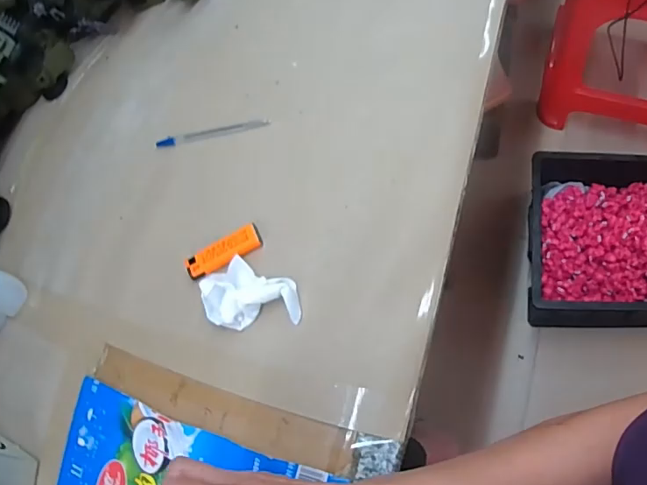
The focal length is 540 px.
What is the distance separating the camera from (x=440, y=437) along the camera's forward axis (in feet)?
3.443

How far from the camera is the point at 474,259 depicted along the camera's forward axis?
120.2cm

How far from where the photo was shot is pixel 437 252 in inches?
19.08

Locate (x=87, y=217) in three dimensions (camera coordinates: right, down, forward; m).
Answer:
(-0.283, -0.022, 0.597)

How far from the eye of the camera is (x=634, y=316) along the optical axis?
984mm

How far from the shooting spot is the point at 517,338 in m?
1.135

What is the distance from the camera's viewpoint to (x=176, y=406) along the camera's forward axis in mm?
482

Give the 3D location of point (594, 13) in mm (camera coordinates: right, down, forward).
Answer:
(547, -473, 937)

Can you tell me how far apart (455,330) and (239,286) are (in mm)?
781

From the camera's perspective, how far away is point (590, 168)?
3.806 ft

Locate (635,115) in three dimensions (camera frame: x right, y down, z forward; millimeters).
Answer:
(762, -307, 1139)

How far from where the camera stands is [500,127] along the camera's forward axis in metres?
1.392

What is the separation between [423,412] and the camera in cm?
110.8
